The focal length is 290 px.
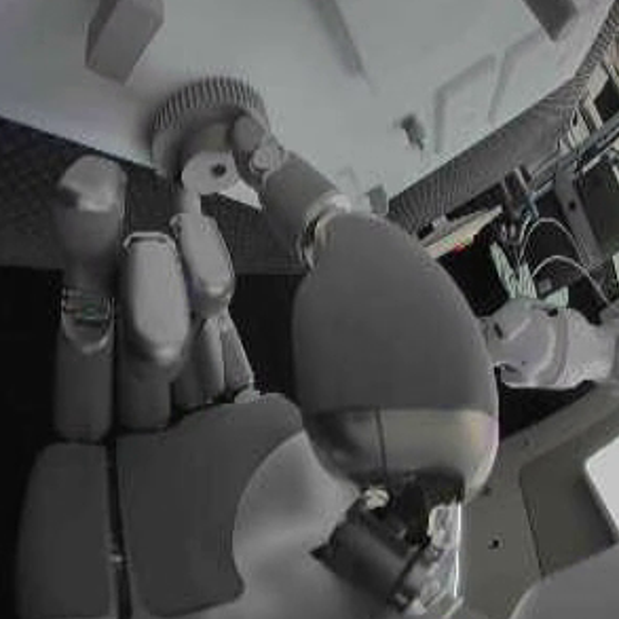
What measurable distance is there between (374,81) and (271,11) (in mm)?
61

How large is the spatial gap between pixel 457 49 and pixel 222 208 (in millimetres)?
187

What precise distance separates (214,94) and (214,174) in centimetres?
3.4

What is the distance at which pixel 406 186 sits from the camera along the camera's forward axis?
0.34 m

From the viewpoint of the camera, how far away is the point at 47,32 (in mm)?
43

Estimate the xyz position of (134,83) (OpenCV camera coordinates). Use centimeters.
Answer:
(-6.5, -6.6, 7.7)

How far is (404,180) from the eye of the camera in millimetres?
313

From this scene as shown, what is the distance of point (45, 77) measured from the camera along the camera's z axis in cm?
5.4

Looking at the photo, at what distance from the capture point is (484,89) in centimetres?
17.7

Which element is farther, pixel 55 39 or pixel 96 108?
pixel 96 108

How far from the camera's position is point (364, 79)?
13.1 cm

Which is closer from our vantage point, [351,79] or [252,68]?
[252,68]

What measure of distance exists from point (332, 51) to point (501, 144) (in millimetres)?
406

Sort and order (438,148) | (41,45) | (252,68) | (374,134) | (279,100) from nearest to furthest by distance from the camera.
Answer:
(41,45), (252,68), (279,100), (374,134), (438,148)

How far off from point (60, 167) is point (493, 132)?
0.43m

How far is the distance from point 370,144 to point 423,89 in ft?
0.17

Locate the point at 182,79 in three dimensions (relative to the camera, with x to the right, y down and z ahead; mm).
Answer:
(-48, -71, 87)

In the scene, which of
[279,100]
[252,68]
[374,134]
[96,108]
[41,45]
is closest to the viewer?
[41,45]

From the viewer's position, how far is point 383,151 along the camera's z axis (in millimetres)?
220

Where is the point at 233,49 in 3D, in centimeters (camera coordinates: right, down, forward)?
(-2.7, -7.9, 8.6)

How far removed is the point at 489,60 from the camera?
0.489 feet

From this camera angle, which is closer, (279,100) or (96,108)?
(96,108)

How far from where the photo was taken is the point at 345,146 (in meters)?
0.19
